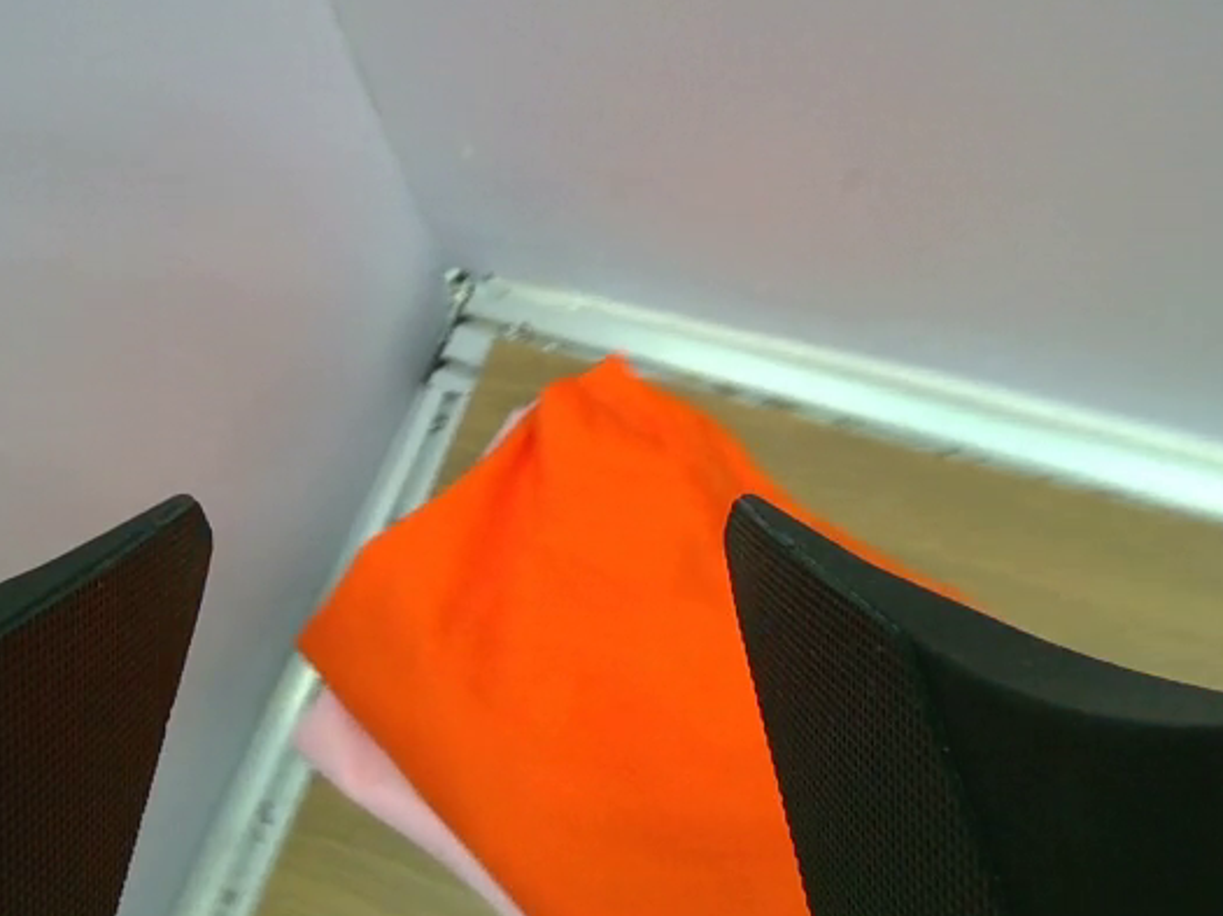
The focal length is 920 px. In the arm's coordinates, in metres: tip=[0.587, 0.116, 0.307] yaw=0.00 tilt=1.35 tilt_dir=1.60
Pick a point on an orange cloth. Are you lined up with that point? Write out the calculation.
Orange cloth: pixel (532, 642)
Spot straight below the gripper: (591, 732)
Offset right in the image ≈ -0.024 m
Offset up in the image ≈ 0.039 m
Image right, in the arm's axes = (cos(yaw), sin(yaw)) = (cos(0.00), sin(0.00)) = (1.000, 0.000)
Image up, in the arm's axes = (-sin(yaw), cos(yaw)) = (0.000, 1.000)
Move = offset right · image right + offset up · image up = -0.024 · (1.000, 0.000) + 0.039 · (0.000, 1.000) = (-0.024, 0.039) m
Target = tip + move = (0.587, 0.116) + (-0.024, 0.039) = (0.563, 0.155) m
Length of the move = √((-0.024)² + 0.039²) = 0.046 m
Lined up (within 0.02 m)? 0.046 ≥ 0.02, so no
